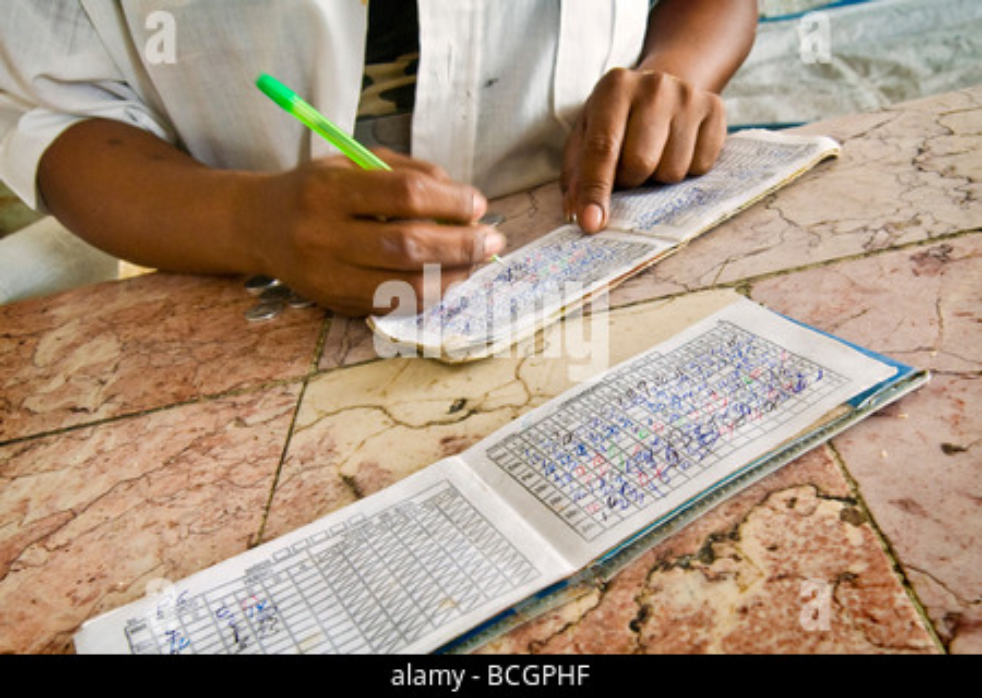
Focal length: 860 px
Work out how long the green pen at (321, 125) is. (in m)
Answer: 0.133
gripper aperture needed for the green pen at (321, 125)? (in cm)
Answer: 0.8
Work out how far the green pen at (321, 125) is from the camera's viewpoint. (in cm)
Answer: 37.6
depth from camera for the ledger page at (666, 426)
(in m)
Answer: 0.304
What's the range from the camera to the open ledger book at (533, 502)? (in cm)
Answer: 28.8
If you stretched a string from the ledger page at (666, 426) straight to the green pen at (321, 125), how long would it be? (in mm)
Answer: 198
